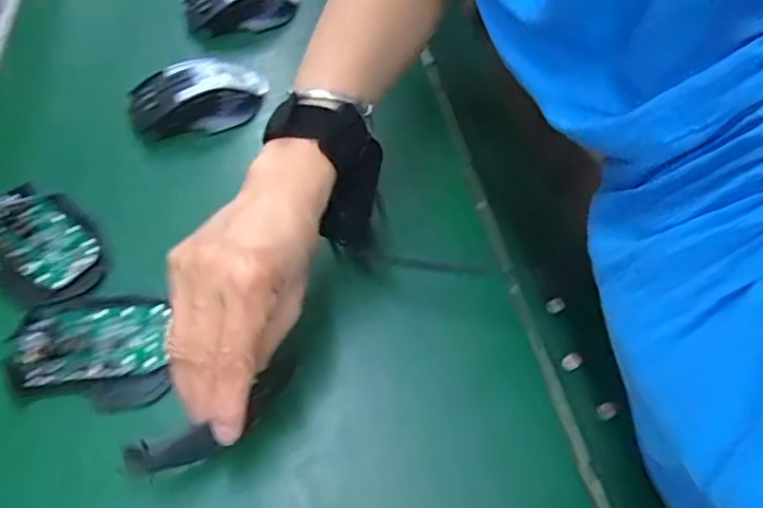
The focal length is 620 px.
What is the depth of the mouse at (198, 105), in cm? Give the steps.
Edge pixels: (127, 106), (268, 88)
True span ≈ 12.3 cm
Span in the image = sqrt((268 - 127)^2 + (106 - 88)^2) = 142 px
Distance = focal length * true span / span in the image = 620 * 12.3 / 142 = 53.7 cm
